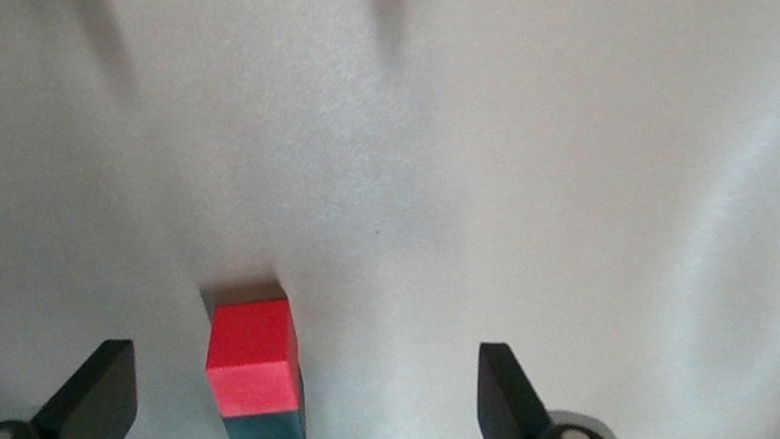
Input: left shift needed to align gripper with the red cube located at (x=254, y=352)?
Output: yes
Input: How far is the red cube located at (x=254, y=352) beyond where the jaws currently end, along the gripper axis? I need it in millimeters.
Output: about 65mm
